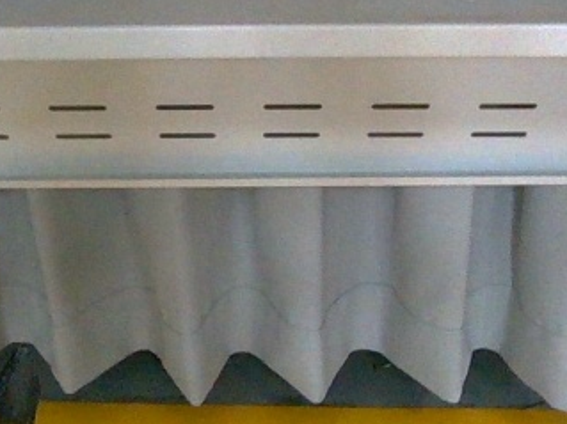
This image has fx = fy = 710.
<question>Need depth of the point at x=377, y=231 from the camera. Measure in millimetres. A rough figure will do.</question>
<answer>around 749 millimetres</answer>
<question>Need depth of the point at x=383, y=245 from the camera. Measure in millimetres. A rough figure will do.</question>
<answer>around 753 millimetres</answer>
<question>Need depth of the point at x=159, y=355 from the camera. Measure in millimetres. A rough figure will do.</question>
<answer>around 798 millimetres</answer>
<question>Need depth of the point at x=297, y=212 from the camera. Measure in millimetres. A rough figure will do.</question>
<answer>around 694 millimetres</answer>
